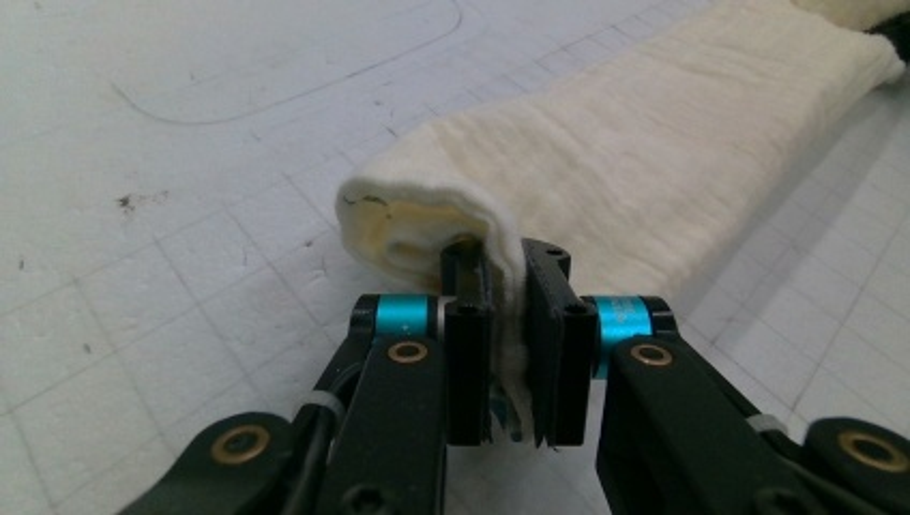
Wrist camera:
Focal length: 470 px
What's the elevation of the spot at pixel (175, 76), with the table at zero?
~0 cm
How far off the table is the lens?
~11 cm
